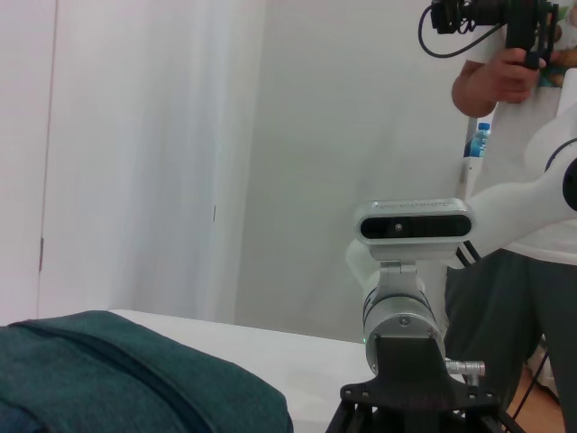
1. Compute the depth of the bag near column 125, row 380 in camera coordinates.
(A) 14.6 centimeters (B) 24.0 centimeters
B
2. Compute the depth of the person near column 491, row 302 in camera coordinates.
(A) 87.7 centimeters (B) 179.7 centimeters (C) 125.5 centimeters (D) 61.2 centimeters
C
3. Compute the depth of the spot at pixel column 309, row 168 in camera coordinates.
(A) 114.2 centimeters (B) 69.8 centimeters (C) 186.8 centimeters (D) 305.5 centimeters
C
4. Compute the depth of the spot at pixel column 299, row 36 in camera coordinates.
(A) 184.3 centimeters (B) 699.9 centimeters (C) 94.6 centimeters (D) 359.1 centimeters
A
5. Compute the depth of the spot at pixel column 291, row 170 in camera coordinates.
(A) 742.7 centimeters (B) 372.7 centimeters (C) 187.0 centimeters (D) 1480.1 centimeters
C
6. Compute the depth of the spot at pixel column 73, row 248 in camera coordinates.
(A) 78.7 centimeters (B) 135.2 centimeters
A
